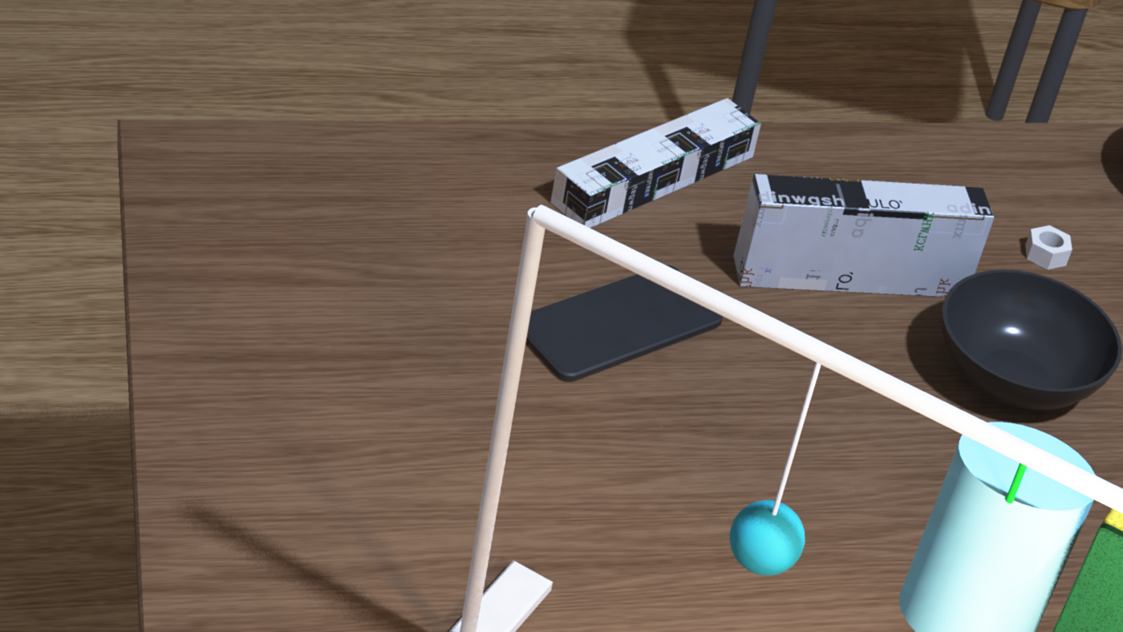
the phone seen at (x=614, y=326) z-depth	5.1 feet
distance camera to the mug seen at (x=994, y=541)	3.4 feet
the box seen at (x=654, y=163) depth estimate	5.5 feet
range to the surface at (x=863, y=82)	10.6 feet
